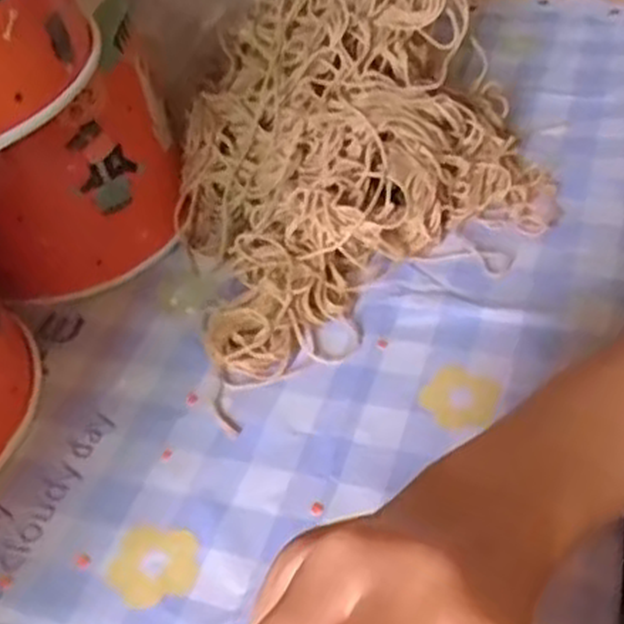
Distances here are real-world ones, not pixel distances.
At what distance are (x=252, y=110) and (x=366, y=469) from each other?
20.8 cm

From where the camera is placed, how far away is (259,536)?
34.7 cm

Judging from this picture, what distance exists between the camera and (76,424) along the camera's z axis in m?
0.400

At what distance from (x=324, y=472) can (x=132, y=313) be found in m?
0.146

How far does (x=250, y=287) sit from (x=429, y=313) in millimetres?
90

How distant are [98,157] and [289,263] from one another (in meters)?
0.110

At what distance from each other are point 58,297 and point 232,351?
0.111m

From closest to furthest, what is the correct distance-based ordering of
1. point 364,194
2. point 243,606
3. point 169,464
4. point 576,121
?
point 243,606
point 169,464
point 364,194
point 576,121

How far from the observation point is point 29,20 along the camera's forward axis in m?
0.322

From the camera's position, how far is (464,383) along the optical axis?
393 millimetres

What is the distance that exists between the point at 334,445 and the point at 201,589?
83 mm

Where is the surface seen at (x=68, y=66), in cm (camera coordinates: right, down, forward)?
(-9.9, -10.0, 34.5)

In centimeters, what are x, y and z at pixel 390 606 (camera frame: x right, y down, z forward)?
(1.5, 5.5, 16.3)

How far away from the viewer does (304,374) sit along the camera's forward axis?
406mm

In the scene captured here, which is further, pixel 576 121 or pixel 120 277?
pixel 576 121

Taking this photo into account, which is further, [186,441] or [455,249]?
[455,249]

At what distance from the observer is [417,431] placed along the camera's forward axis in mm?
374

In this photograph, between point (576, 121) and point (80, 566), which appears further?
point (576, 121)

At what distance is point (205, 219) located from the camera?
48.4cm

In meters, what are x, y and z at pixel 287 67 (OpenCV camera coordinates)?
(-0.013, -0.135, 0.466)

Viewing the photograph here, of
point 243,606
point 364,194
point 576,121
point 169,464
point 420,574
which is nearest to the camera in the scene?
point 420,574

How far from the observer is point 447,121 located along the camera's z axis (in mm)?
452

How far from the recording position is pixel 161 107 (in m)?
0.469
